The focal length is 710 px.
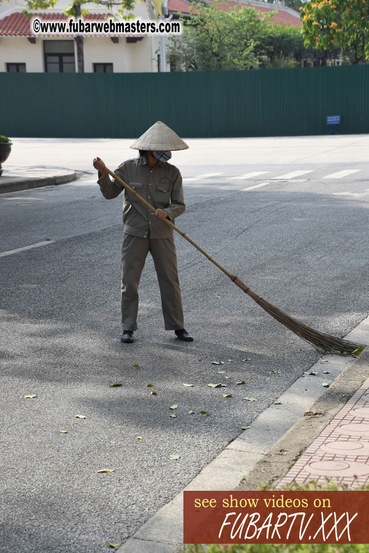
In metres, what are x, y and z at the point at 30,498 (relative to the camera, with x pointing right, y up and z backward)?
(-0.77, -1.10, -3.54)

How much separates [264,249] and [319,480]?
627cm

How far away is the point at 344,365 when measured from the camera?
5.48 meters

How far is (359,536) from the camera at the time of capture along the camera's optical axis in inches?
113

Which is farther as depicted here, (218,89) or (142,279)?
(218,89)

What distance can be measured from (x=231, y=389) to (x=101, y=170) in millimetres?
2052

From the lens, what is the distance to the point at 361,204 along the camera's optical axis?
12.8 meters

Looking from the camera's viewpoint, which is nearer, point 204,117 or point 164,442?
point 164,442

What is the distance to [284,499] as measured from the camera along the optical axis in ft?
10.4

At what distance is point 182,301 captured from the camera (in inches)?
287

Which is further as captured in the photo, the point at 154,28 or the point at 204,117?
the point at 154,28

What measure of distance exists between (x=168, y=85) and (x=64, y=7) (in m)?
12.4

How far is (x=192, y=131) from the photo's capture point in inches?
1275

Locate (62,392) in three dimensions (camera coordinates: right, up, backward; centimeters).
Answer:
(-84, -80, -492)

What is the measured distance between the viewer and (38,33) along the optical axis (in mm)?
39656

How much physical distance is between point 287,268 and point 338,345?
9.27 feet

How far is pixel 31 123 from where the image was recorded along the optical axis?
34.2m

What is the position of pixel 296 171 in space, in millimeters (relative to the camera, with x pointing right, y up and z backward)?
(2847, 2679, -18156)

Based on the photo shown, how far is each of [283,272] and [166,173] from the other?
2.79 m

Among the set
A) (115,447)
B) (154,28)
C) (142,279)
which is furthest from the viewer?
(154,28)

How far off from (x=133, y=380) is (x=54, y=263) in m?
4.02

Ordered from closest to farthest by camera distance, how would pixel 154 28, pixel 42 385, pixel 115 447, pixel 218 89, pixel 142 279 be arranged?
pixel 115 447, pixel 42 385, pixel 142 279, pixel 218 89, pixel 154 28

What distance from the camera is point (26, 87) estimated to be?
33812 mm
